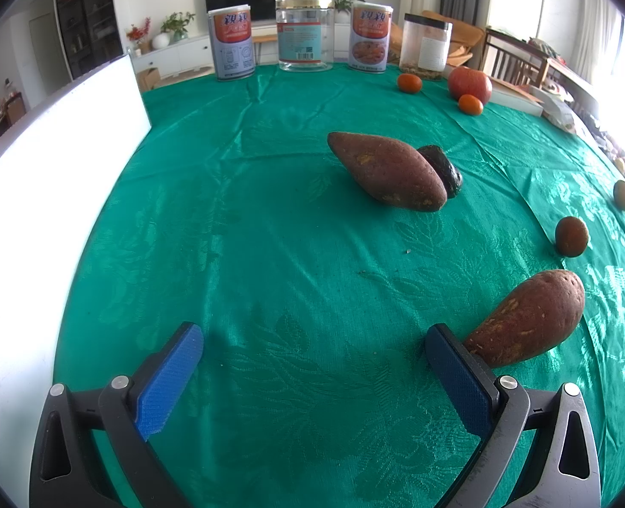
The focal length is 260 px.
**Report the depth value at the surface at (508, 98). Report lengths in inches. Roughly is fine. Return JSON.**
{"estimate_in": 12}

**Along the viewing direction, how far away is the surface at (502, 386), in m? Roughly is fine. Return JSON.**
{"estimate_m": 0.06}

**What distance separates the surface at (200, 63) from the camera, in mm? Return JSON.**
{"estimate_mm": 1879}

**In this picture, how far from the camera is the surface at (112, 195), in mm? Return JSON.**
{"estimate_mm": 171}

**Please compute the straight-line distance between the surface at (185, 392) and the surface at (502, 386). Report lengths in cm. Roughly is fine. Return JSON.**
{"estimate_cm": 12}

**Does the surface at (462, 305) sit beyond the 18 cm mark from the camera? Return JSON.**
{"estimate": false}

